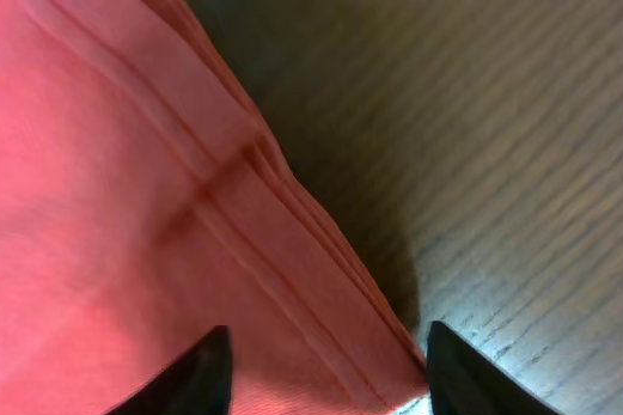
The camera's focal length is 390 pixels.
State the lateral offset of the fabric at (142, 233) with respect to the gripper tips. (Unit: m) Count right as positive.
-0.048

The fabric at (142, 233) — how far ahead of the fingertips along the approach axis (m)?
0.018

